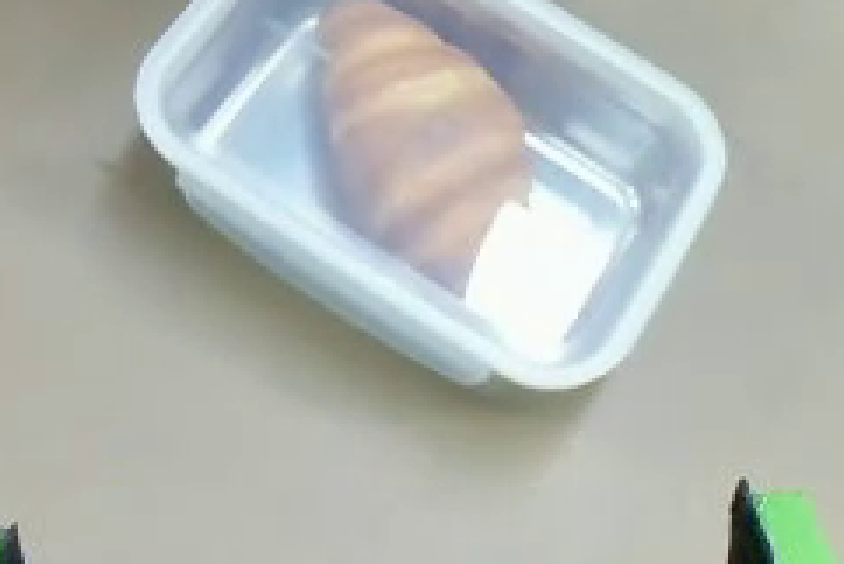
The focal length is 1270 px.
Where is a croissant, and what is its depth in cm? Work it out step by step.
Pixel: (429, 134)
Endpoints: (323, 82), (510, 206)
Size in pixels = √((510 - 323)² + (206 - 82)²) = 224 px
True size ≈ 8.4 cm
Distance from the camera = focal length · true size / size in pixels = 1270 · 8.4 / 224 = 47.6 cm
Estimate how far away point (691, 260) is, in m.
0.49
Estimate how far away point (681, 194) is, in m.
0.45
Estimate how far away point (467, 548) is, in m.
0.43
